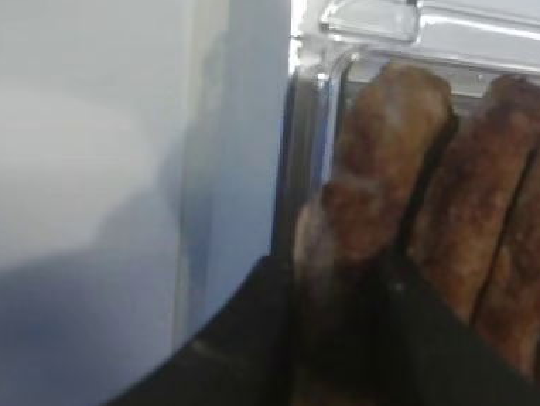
Question: Can you tell how far pixel (339, 344) is from the camera in meters? Tell me briefly.
Answer: 0.116 m or so.

Question: Can you tell how far pixel (499, 350) is from the camera in meters? Tell me briefly.
Answer: 0.142 m or so.

Question: Can you tell how far pixel (527, 12) is from the camera in meters? Tell me briefly.
Answer: 0.204 m or so.

Question: Can you tell how far pixel (492, 236) is from the camera in meters? Tell me briefly.
Answer: 0.134 m or so.

Question: Can you tell how far pixel (274, 29) is from the camera in meters? Tell me briefly.
Answer: 0.159 m or so.

Question: Can you tell how far pixel (458, 244) is from the camera in meters? Tell me briefly.
Answer: 0.129 m or so.

Question: distance camera pixel (410, 299)
[meters] Tell me briefly.
Answer: Maybe 0.098 m.

